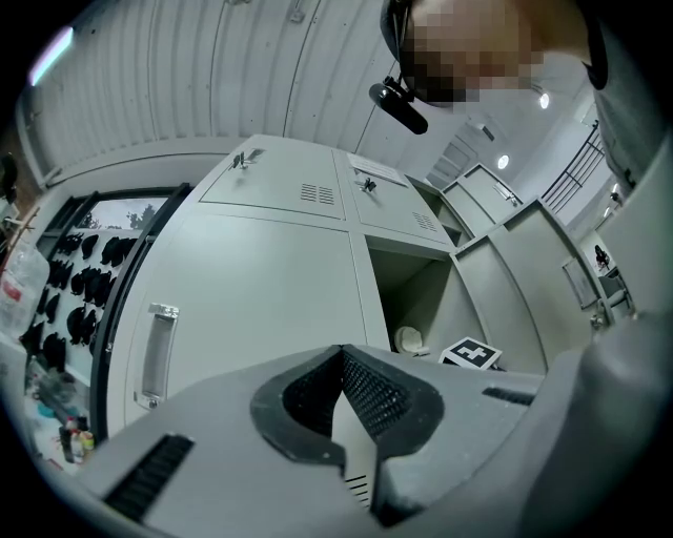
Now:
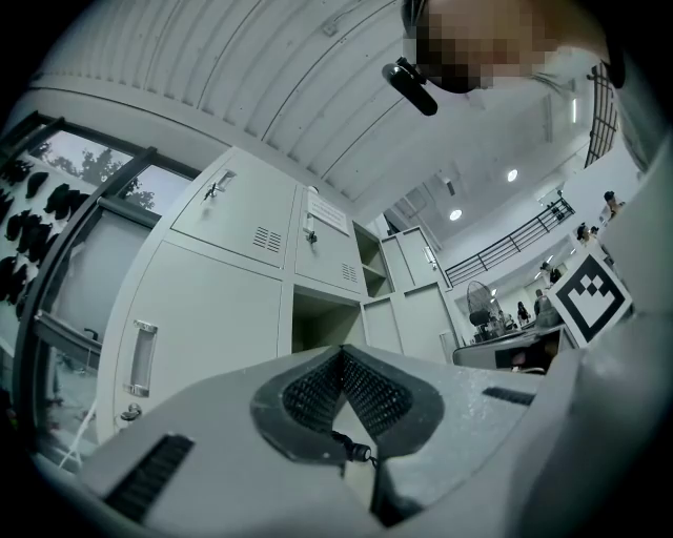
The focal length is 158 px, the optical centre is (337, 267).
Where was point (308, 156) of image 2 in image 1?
[333, 137]
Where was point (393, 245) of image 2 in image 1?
[458, 192]
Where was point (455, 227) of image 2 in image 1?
[508, 175]
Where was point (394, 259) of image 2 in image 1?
[464, 206]
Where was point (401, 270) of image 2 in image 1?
[477, 216]
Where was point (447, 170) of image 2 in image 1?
[476, 116]
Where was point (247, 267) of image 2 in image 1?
[300, 221]
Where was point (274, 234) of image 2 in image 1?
[324, 189]
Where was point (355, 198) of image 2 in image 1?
[396, 165]
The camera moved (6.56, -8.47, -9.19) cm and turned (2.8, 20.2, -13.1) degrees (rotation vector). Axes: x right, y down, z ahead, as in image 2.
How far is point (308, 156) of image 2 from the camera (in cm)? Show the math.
Same point in image 1: (333, 137)
Lens distortion: too large to triangulate
Depth ≈ 143.6 cm
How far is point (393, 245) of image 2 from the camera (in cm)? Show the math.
Same point in image 1: (458, 192)
Lens distortion: too large to triangulate
Depth ≈ 89.2 cm
